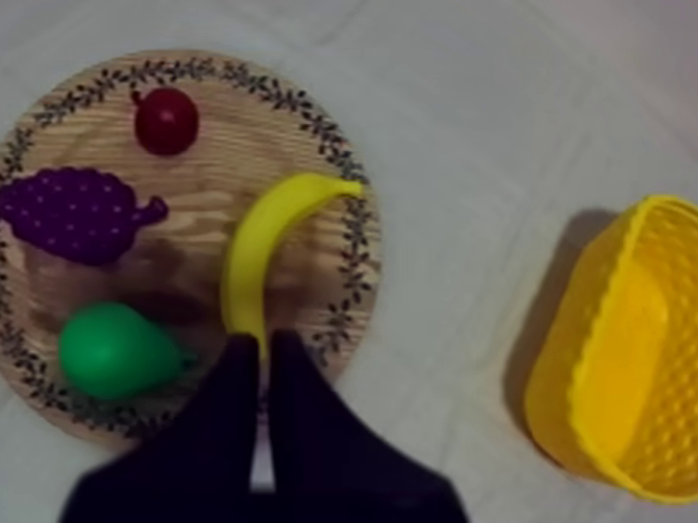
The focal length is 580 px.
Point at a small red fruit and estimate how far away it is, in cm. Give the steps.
Location: (168, 118)
Edges: (165, 88), (165, 154)
Span in the image = 154 - 88 = 66 px
Physical span ≈ 4.7 cm
Depth = focal length · physical span / span in the image = 580 · 4.7 / 66 = 41.3 cm
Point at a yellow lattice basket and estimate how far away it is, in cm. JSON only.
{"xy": [644, 363], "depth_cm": 44.0}
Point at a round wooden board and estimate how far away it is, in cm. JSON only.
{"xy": [272, 138], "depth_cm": 43.2}
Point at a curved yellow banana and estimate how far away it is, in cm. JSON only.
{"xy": [299, 195], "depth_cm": 39.3}
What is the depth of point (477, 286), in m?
0.436
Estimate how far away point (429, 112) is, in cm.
46.5
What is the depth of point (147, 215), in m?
0.385
